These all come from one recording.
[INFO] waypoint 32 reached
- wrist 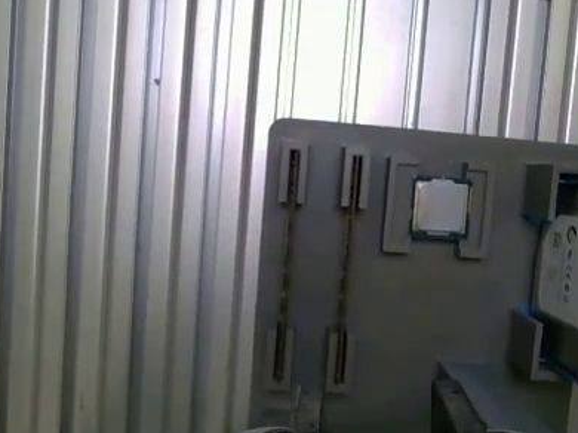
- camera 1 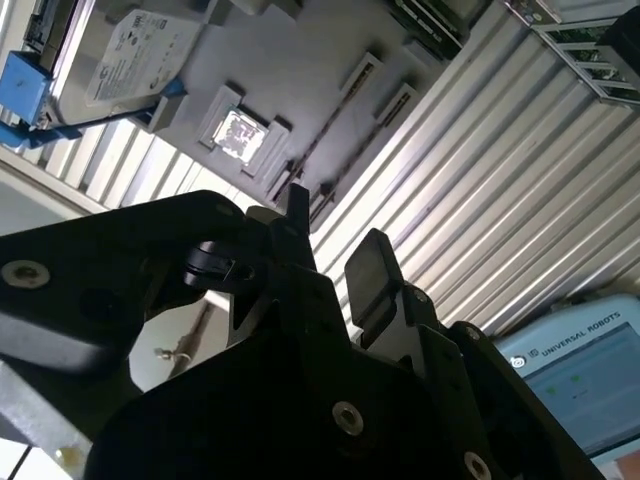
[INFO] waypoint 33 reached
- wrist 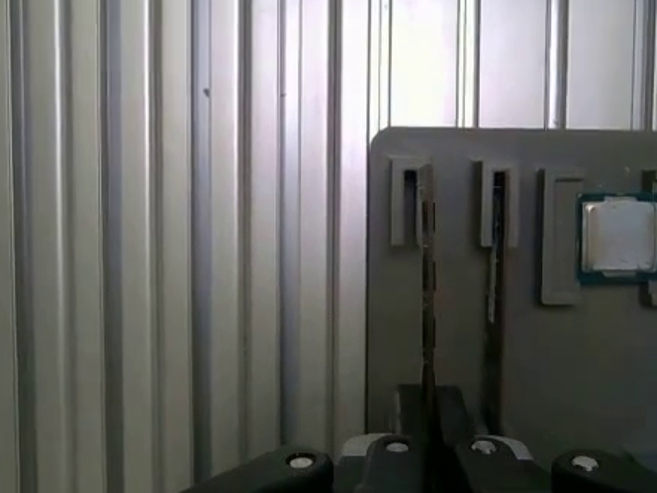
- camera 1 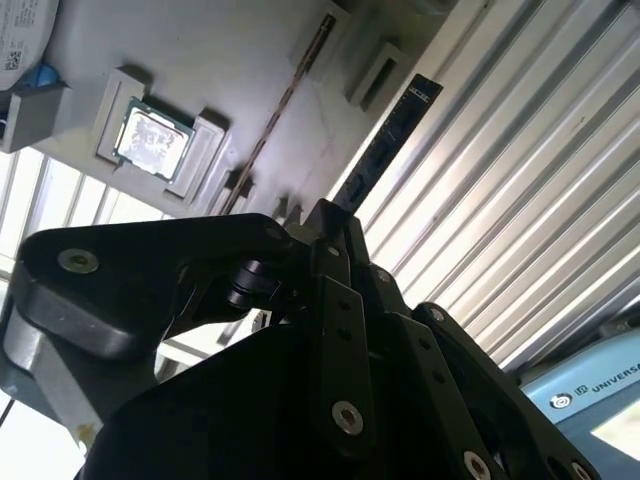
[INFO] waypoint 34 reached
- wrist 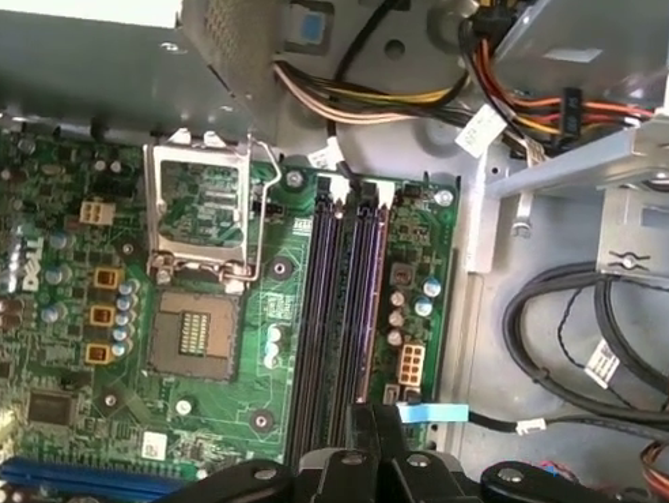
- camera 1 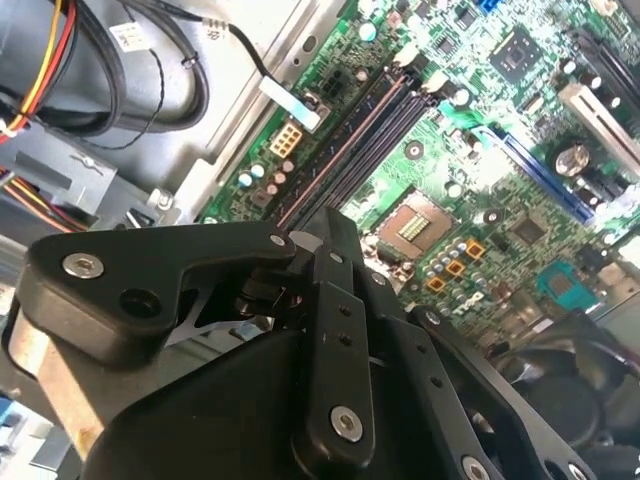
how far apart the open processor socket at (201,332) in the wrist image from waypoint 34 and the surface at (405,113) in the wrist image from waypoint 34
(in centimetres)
14.4 centimetres
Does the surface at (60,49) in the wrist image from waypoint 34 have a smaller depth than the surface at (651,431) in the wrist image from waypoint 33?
yes
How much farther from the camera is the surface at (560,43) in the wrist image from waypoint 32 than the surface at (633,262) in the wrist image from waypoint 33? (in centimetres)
12.1 centimetres
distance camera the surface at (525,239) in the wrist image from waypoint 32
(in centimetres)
35.6 centimetres
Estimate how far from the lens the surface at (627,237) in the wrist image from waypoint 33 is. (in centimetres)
23.2 centimetres
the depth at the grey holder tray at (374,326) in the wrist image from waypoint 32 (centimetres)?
36.1 centimetres
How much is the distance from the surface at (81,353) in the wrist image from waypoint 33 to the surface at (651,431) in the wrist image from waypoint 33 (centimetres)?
25.7 centimetres
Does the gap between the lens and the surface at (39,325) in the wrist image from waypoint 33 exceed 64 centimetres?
no
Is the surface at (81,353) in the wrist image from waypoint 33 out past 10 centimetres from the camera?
yes
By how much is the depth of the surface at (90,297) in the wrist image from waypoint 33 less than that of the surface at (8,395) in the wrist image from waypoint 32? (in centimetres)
9.9 centimetres
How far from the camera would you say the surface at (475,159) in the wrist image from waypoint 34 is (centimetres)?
26.7 centimetres
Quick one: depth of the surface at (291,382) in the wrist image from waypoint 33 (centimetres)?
27.0 centimetres
